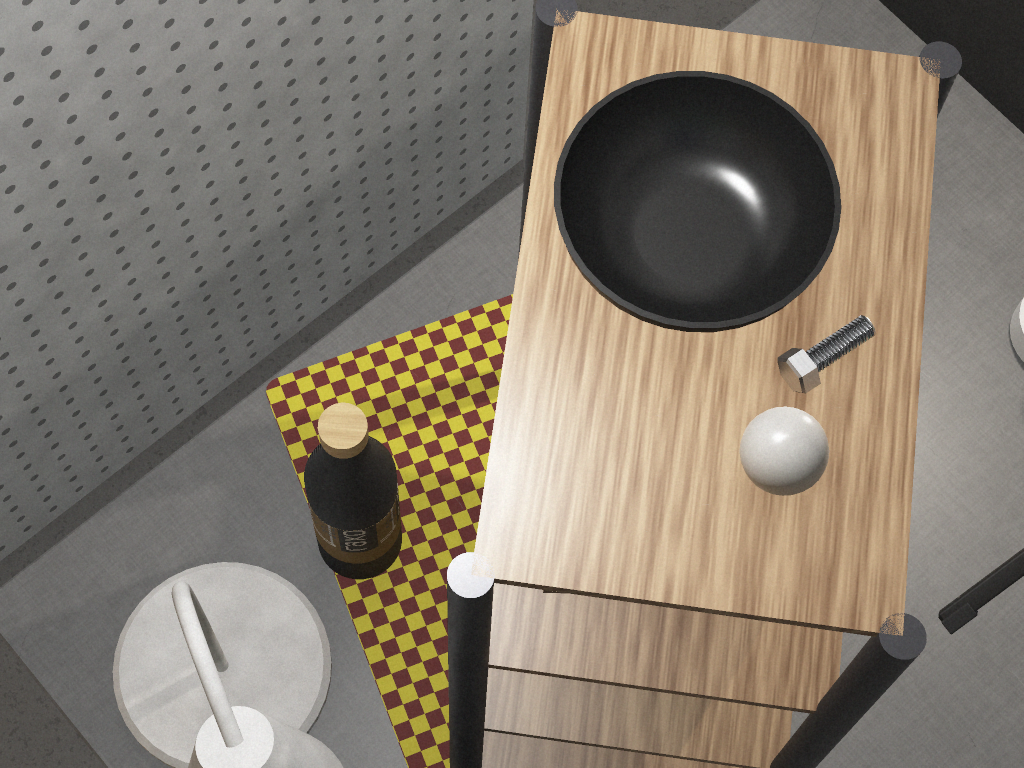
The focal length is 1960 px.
Operator: Please give distance of the surface at (234, 608) from the ball at (784, 451). (Unit: mm)
Robot: ~601 mm
Operator: Could you estimate how far the bolt at (822, 355) is from the camera? (Unit: mm)
Robot: ~901 mm
Operator: the depth at the bowl at (697, 201)? (Unit: mm)
Robot: ~940 mm
Operator: How far does the surface at (705, 547) lie from the point of view of this shot? (Unit: mm)
Robot: ~880 mm
Operator: Depth of the surface at (738, 743) from the viewer? (Unit: mm)
Robot: ~1176 mm
Operator: Estimate depth: the bottle at (353, 495). (Unit: mm)
Robot: ~1236 mm
Operator: What depth would a depth sensor at the camera report for the ball at (784, 451)? (Unit: mm)
Robot: ~857 mm
Operator: What distance is the surface at (479, 496) from the camera at? (Unit: mm)
Robot: ~1408 mm
